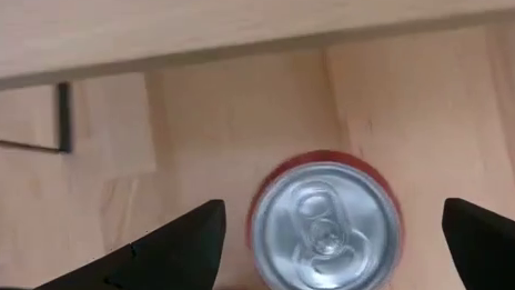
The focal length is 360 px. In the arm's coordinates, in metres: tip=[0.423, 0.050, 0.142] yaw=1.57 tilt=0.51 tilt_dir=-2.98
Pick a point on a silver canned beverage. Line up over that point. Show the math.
Silver canned beverage: at (345, 221)
Going straight down, the gripper lands at: (337, 208)
Gap right in the image ≈ 0.003 m
Gap up in the image ≈ -0.005 m
Image right, in the arm's axes = (cos(yaw), sin(yaw)) = (cos(1.57), sin(1.57)) = (0.001, 1.000)
Image up, in the arm's axes = (-sin(yaw), cos(yaw)) = (-1.000, 0.001)
Move = gap right · image right + gap up · image up = 0.003 · (0.001, 1.000) + (-0.005) · (-1.000, 0.001) = (0.005, 0.003) m
Goal = tip + move = (0.423, 0.050) + (0.005, 0.003) = (0.428, 0.053) m
Length of the move = √(0.005² + 0.003²) = 0.006 m
Already lined up (within 0.02 m)? 0.006 < 0.02, so yes
